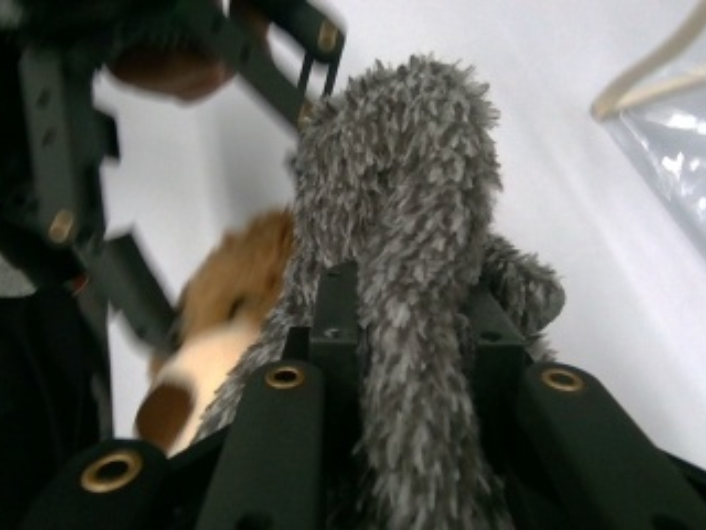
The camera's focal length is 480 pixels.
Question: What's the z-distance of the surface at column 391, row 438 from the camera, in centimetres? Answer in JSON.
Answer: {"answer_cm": 6.5}

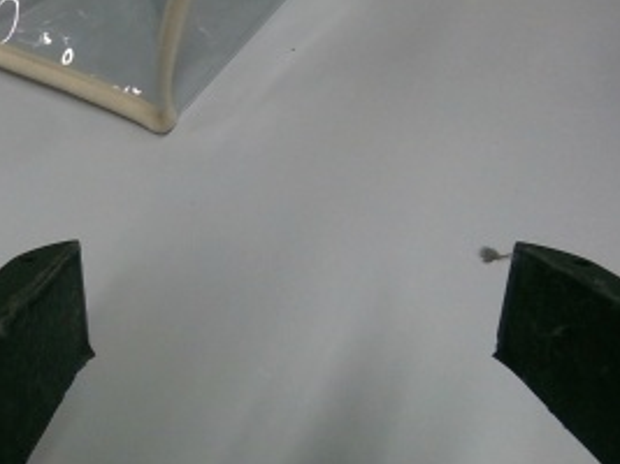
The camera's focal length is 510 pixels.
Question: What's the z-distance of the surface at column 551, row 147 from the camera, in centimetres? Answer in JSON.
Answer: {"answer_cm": 24.9}

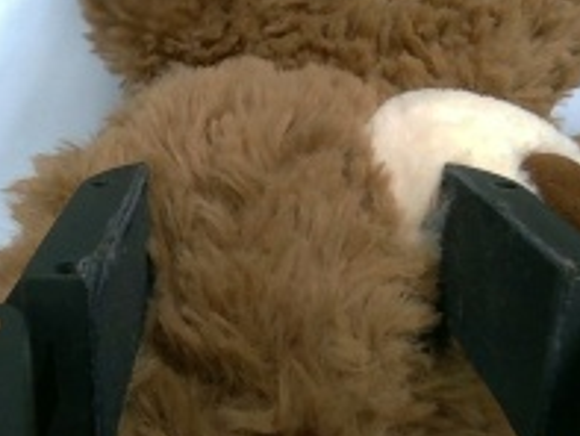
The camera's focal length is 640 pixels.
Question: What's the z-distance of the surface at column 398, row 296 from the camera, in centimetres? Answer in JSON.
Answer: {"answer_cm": 9.6}

